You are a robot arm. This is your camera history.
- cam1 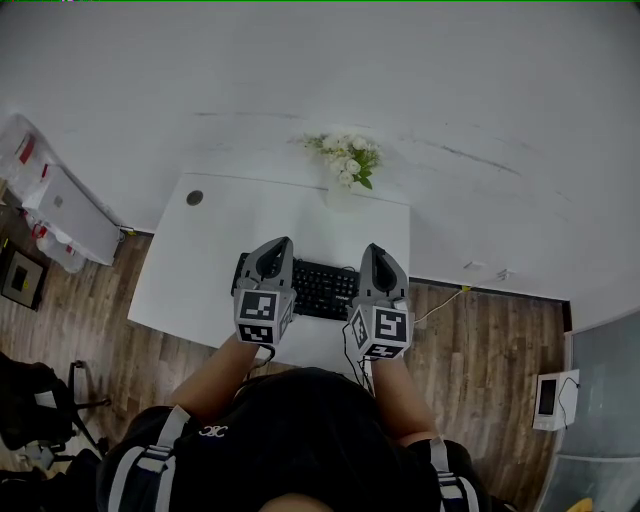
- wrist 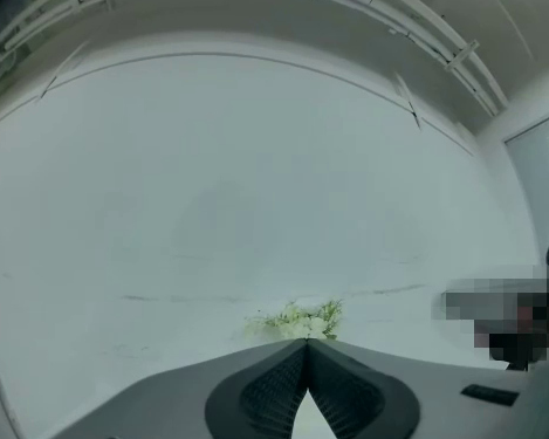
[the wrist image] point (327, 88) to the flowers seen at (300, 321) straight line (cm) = 104
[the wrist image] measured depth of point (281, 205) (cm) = 54
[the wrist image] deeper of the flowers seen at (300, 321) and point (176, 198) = point (176, 198)
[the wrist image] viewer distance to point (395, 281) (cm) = 51
